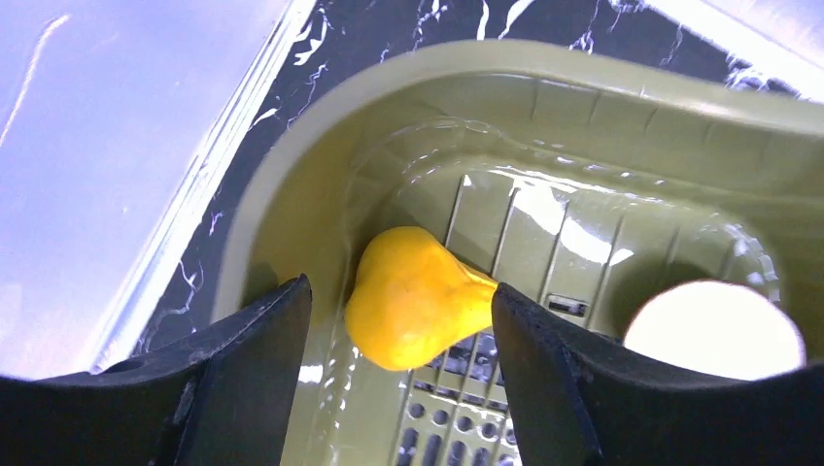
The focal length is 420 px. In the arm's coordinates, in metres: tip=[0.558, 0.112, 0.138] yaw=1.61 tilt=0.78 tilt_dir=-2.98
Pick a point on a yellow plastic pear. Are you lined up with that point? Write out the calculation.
Yellow plastic pear: at (419, 303)
Spot straight below the gripper: (415, 265)
Offset right in the picture ~ 0.002 m
Offset up in the picture ~ -0.017 m
Picture right, in the arm's axes = (cos(yaw), sin(yaw)) = (cos(1.61), sin(1.61)) = (-0.039, 0.999)
Picture up, in the arm's axes = (-sin(yaw), cos(yaw)) = (-0.999, -0.039)
Move = offset right * picture right + offset up * picture up = 0.002 * (-0.039, 0.999) + (-0.017) * (-0.999, -0.039) = (0.017, 0.003) m
Goal = tip + move = (0.558, 0.112) + (0.017, 0.003) = (0.575, 0.115) m
Length of the move = sqrt(0.017**2 + 0.003**2) = 0.017 m
Lined up (within 0.02 m)? 0.017 < 0.02, so yes
